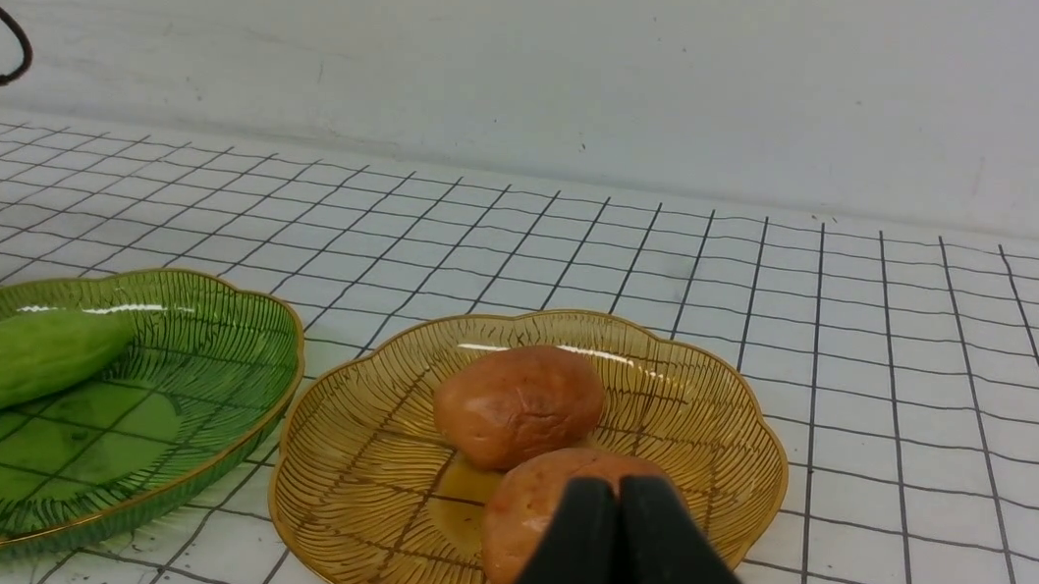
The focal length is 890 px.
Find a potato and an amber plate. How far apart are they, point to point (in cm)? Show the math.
Potato: at (519, 405), depth ≈ 46.0 cm
Amber plate: at (375, 491), depth ≈ 47.2 cm
Difference across the image ≈ 9.0 cm
Depth difference = 47.2 − 46.0 = 1.2 cm
Total distance = √(difference across the image² + depth difference²) = √(9.0² + 1.2²) = 9.1 cm
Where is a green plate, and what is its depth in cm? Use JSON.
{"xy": [70, 466], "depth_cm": 48.6}
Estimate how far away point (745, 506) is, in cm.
44.8
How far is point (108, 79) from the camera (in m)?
0.950
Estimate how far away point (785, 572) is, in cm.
43.3
